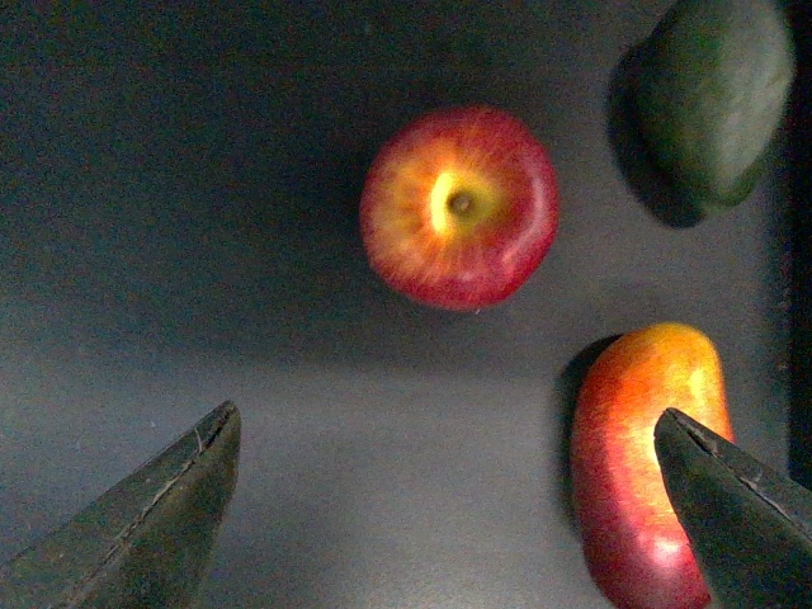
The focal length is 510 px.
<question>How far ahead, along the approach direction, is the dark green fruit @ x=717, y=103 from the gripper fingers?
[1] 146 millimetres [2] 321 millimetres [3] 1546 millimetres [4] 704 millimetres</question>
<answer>1</answer>
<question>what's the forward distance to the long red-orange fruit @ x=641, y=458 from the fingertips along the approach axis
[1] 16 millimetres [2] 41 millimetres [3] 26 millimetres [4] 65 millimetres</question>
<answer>4</answer>
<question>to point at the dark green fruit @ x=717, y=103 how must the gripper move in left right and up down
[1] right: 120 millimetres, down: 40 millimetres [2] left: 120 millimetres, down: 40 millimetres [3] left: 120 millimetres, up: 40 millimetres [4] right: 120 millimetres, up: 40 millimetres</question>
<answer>4</answer>
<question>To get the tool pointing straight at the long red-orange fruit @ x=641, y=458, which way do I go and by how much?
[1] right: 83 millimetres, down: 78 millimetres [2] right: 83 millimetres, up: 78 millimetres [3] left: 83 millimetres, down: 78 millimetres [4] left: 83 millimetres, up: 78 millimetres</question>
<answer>1</answer>
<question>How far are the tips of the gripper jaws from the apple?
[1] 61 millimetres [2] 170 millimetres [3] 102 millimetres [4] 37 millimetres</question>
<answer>3</answer>
